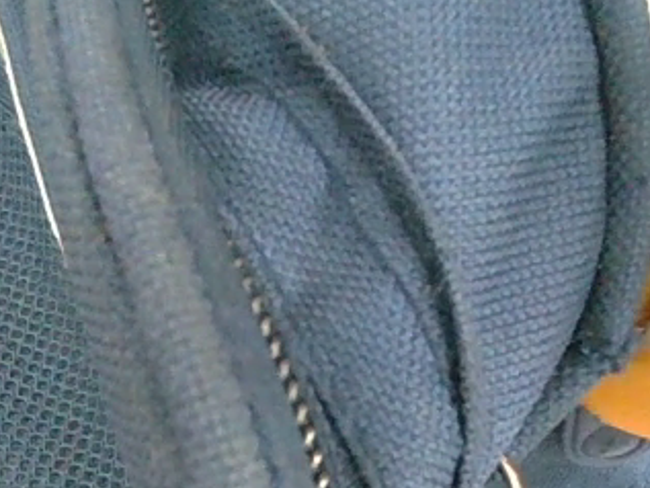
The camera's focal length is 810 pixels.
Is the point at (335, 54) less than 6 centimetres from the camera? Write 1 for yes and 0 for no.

0

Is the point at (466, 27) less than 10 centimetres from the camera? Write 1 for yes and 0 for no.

1

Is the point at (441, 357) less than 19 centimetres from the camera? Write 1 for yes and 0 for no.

1

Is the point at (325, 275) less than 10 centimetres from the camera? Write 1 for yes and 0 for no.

1

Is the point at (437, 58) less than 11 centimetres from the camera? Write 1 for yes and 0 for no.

1

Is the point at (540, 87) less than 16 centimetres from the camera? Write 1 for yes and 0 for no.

1

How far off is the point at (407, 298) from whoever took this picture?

Around 7.8 centimetres.

